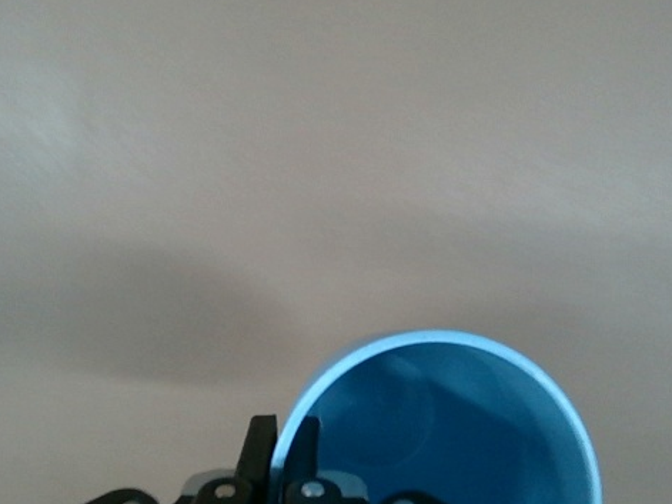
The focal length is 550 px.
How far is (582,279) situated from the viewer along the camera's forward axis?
1.126 feet

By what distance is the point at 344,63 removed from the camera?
1.031 feet

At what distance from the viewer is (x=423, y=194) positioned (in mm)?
327

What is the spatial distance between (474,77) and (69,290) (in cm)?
26.3

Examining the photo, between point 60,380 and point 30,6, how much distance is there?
20.9 centimetres

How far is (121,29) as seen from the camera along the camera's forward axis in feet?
0.982

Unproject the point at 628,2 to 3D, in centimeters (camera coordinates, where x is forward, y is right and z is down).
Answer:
(32.8, 17.0, -14.5)

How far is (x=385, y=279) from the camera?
0.330 m

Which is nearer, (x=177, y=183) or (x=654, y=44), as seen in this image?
(x=177, y=183)

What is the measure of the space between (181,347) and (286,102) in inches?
6.07

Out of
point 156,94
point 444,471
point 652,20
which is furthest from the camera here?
point 652,20

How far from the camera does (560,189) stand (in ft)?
1.102

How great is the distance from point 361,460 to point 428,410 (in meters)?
0.034

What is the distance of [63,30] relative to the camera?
29.6cm

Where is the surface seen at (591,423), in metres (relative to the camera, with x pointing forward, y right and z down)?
(0.354, 0.162, 0.109)

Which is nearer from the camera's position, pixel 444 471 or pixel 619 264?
pixel 444 471

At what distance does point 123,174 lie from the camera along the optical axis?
30.7cm
